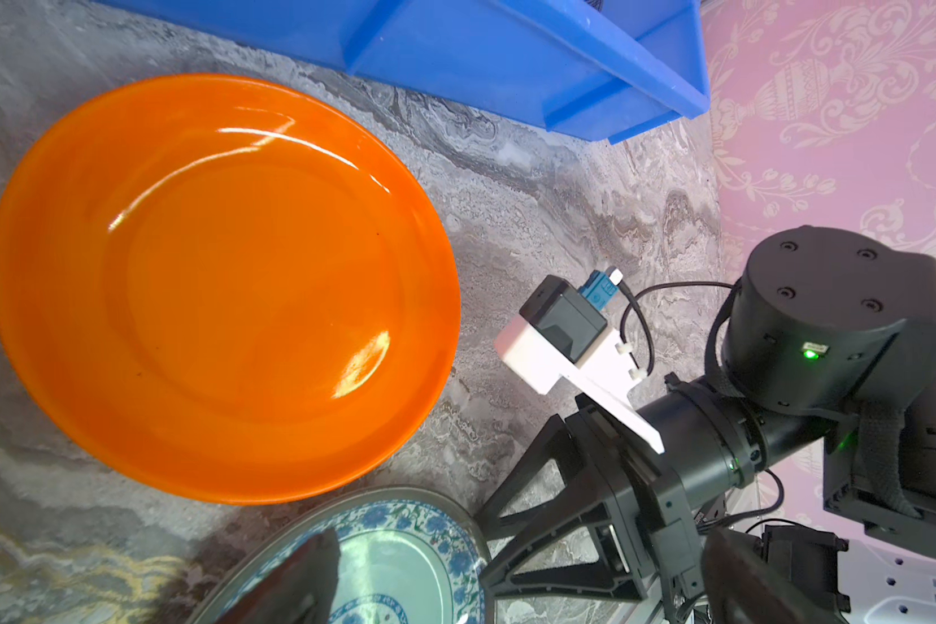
Q1. I need the distance from the fingertips to the plate at <225, 290>. In m, please. Just the number.
A1. 0.136

Q2. I need the distance from the fingertips to the blue plastic bin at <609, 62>. In m, please. Just the number.
A2. 0.214

